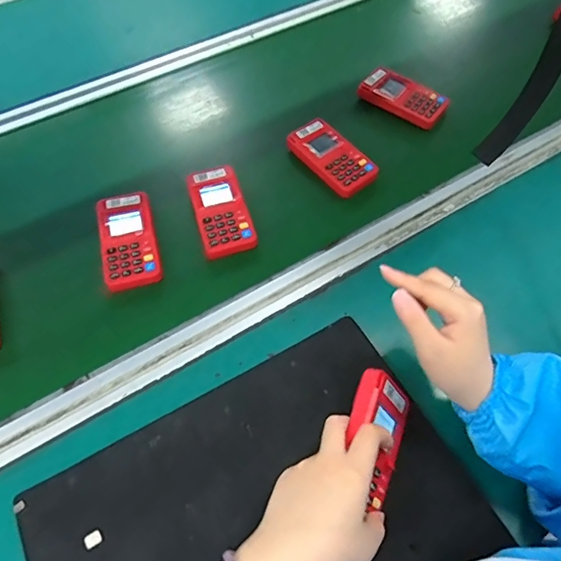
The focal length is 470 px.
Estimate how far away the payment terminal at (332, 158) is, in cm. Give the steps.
Edges: (299, 127), (364, 187)
True size ~ 11.6 cm
Size in the image = sqrt((364 - 299)**2 + (187 - 127)**2) = 88 px
Depth = focal length * true size / size in the image = 470 * 11.6 / 88 = 62.0 cm
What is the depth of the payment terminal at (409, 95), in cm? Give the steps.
Edges: (363, 79), (441, 117)
True size ~ 12.6 cm
Size in the image = sqrt((441 - 363)**2 + (117 - 79)**2) = 87 px
Depth = focal length * true size / size in the image = 470 * 12.6 / 87 = 68.1 cm
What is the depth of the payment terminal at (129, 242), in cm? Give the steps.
Edges: (116, 196), (134, 288)
True size ~ 11.1 cm
Size in the image = sqrt((134 - 116)**2 + (288 - 196)**2) = 94 px
Depth = focal length * true size / size in the image = 470 * 11.1 / 94 = 55.5 cm
